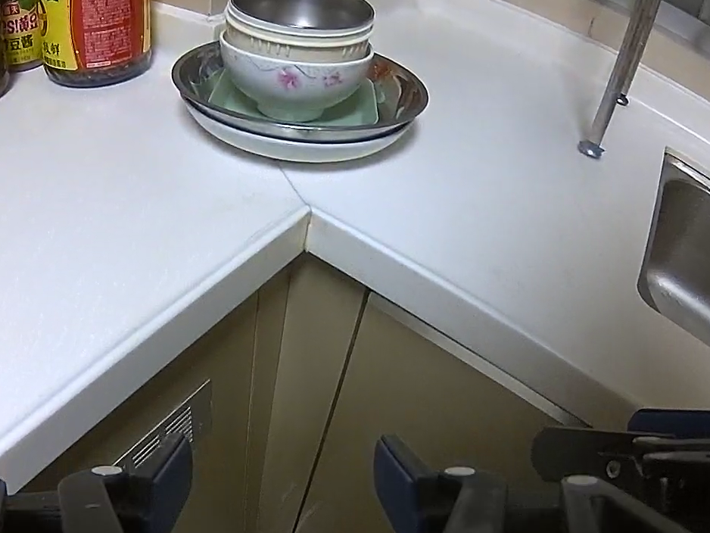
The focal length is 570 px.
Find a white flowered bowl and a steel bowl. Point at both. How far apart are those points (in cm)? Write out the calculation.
White flowered bowl: pixel (287, 90), depth ≈ 39.8 cm
Steel bowl: pixel (404, 97), depth ≈ 45.1 cm
Difference in the image plane ≈ 10.1 cm
Depth difference = 45.1 - 39.8 = 5.3 cm
Distance = √(difference in the image plane² + depth difference²) = √(10.1² + 5.3²) = 11.4 cm
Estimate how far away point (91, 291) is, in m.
0.326
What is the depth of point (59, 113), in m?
0.473
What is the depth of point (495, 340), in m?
0.351
